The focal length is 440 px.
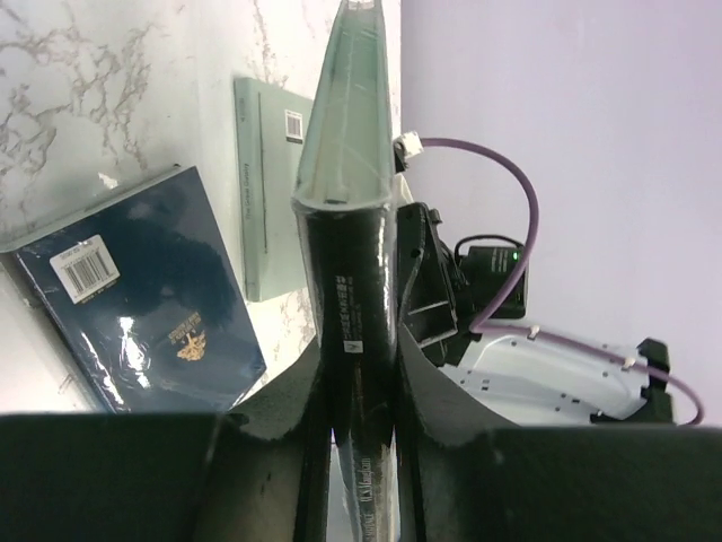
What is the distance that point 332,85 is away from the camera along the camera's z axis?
3.81 inches

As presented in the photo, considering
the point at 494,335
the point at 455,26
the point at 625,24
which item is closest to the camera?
the point at 494,335

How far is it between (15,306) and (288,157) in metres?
0.285

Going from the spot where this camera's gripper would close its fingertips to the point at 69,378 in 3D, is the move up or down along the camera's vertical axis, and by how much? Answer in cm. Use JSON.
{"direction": "down", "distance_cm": 5.3}

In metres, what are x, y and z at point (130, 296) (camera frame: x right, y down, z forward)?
(-0.166, 0.017, 0.307)

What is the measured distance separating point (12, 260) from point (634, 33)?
0.852 m

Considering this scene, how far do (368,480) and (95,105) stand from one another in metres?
0.310

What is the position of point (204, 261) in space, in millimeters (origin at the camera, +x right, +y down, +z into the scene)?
(-136, -9, 369)

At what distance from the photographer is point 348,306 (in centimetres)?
8.1

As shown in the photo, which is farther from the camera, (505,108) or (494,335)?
(505,108)

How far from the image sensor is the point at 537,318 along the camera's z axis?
83.3 cm

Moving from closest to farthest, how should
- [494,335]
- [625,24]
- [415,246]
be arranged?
[415,246] < [494,335] < [625,24]

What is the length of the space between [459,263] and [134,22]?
1.054ft

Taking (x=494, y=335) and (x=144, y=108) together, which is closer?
(x=144, y=108)

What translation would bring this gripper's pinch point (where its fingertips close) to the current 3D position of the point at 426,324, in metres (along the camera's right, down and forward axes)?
(0.044, 0.018, 0.166)

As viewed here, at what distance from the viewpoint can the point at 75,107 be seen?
0.286 m

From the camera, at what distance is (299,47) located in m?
0.518

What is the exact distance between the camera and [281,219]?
0.471 m

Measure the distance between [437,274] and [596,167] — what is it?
22.36 inches

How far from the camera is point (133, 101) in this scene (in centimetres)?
32.4

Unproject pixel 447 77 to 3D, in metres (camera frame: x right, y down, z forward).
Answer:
(0.148, -0.363, 0.819)

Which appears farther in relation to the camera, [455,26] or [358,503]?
[455,26]

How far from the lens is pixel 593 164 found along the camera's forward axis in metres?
0.748

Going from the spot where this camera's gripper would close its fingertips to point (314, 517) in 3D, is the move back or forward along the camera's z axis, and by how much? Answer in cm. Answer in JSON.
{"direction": "back", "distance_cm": 7.8}

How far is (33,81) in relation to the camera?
26.3cm

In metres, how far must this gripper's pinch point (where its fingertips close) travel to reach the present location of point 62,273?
0.217

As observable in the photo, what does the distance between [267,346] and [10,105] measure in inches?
12.36
